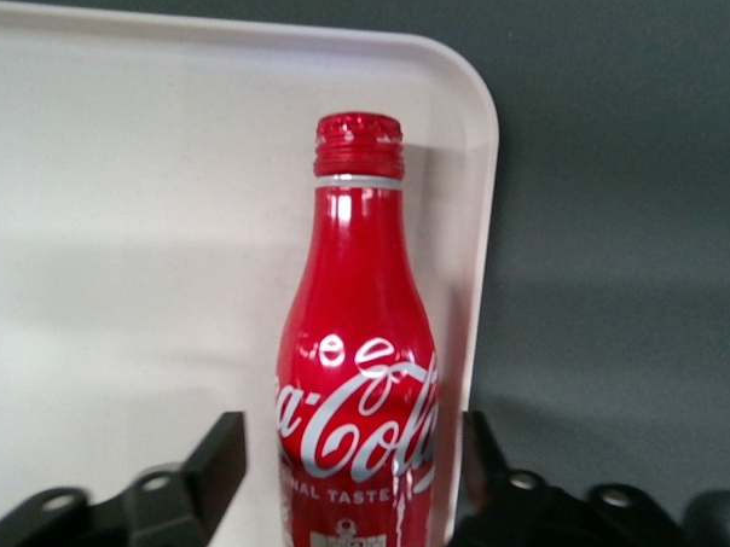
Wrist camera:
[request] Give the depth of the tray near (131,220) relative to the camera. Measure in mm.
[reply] about 183 millimetres
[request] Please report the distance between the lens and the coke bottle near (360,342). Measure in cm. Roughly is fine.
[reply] about 13 centimetres
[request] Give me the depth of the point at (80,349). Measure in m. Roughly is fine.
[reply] about 0.19 metres
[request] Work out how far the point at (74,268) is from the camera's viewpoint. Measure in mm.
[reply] about 186 millimetres
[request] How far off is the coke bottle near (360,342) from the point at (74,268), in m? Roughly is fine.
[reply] about 0.13 metres
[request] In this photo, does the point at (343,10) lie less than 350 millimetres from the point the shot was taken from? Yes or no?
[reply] yes
